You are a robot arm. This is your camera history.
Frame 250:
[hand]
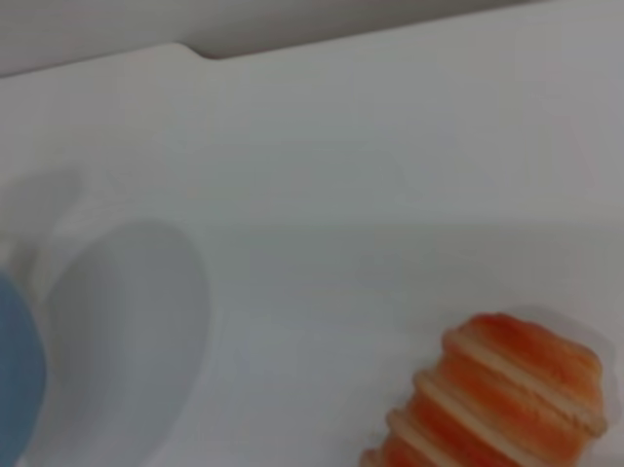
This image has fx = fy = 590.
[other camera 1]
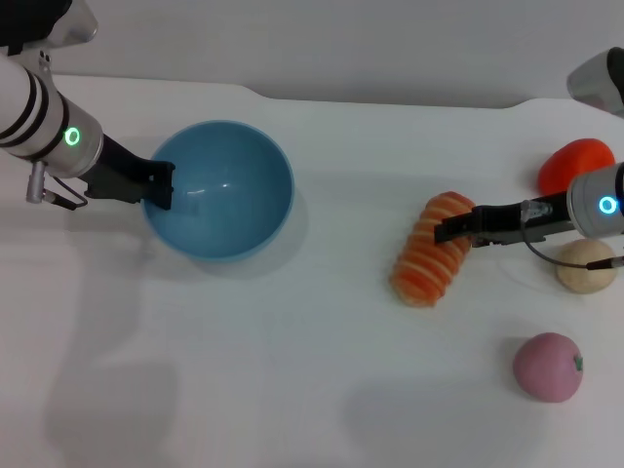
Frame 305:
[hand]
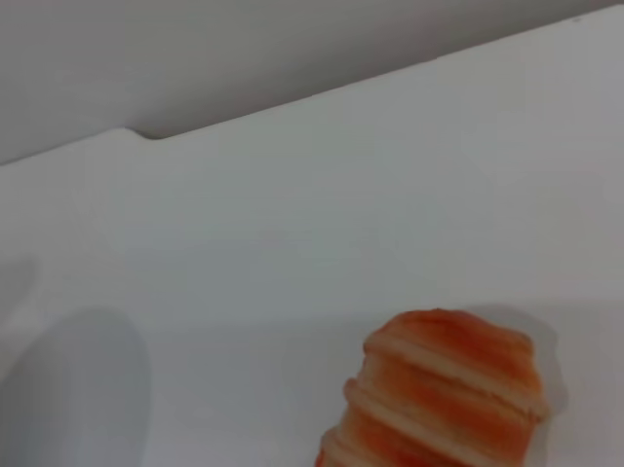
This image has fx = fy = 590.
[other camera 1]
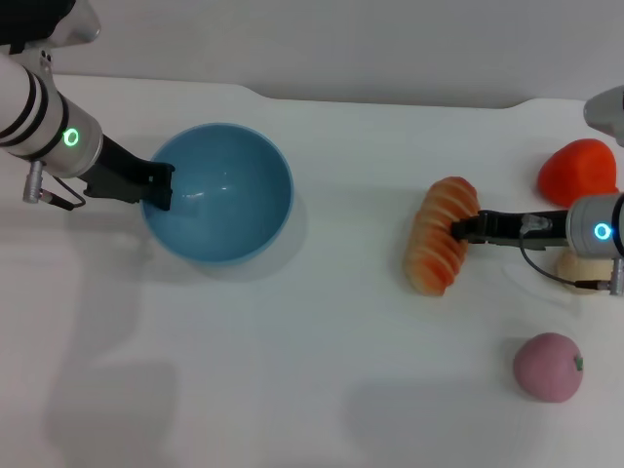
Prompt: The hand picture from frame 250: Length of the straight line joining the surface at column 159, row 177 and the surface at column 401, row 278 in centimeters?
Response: 18.6

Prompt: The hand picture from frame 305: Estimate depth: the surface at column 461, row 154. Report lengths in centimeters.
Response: 25.9

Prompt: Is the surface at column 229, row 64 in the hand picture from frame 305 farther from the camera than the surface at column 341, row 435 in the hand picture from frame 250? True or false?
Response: True.

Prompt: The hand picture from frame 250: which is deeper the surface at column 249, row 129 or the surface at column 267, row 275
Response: surface at column 249, row 129

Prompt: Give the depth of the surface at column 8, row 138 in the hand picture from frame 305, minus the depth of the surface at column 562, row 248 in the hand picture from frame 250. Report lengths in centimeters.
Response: 23.5

